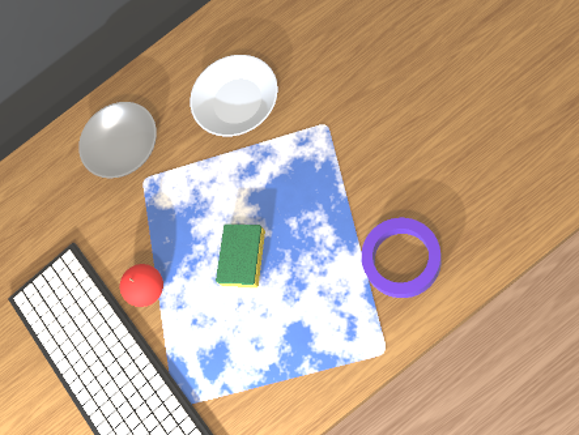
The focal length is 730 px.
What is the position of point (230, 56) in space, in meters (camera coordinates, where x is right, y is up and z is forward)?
(-0.094, 0.257, 1.152)

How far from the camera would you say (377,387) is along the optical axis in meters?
0.962

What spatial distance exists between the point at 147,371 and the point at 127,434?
8.6 cm

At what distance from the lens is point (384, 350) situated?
97.3 cm

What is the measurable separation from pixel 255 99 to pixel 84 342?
447 millimetres

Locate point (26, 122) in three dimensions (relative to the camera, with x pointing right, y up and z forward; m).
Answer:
(-0.510, 0.186, 1.414)

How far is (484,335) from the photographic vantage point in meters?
1.632

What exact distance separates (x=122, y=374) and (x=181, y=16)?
0.745 metres

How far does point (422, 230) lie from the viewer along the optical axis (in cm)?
98.6

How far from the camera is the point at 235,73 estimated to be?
1159 mm

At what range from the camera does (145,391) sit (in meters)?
1.018

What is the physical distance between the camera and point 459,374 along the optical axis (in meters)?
1.619

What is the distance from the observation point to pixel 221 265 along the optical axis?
3.408 feet

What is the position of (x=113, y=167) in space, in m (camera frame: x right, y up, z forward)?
(-0.281, 0.079, 1.160)

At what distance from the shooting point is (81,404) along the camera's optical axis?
3.395ft
